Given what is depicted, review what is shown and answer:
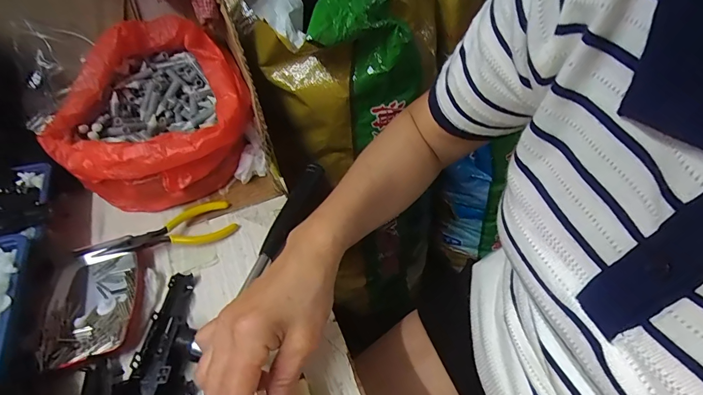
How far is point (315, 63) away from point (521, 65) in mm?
277

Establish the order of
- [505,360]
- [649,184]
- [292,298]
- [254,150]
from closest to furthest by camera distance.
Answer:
1. [649,184]
2. [292,298]
3. [505,360]
4. [254,150]

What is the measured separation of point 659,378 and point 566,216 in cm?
8.9

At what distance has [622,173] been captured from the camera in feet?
0.665

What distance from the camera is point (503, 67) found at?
0.863 feet

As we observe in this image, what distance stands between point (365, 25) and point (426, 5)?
0.164 metres

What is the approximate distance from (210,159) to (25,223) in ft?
0.576

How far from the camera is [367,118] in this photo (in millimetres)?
500

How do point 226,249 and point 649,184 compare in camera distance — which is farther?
point 226,249

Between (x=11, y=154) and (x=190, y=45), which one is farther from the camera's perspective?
(x=190, y=45)

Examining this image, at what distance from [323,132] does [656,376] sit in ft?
1.355

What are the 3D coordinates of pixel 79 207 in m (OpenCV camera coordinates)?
(-0.323, 0.011, 0.459)

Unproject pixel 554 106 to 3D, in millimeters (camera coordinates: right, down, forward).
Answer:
(117, -52, 223)

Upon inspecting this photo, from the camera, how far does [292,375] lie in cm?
23.9

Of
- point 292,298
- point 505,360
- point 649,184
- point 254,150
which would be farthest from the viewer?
point 254,150

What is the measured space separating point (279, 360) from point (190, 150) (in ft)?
0.775

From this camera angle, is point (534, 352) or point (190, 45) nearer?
point (534, 352)

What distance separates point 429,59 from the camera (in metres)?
0.503

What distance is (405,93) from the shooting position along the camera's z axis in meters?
0.488

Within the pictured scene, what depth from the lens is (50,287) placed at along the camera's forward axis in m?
0.365

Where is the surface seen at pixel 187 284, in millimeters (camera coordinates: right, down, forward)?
(-152, 81, 358)

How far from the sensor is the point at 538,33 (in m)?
0.224

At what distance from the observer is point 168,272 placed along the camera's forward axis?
1.240 ft
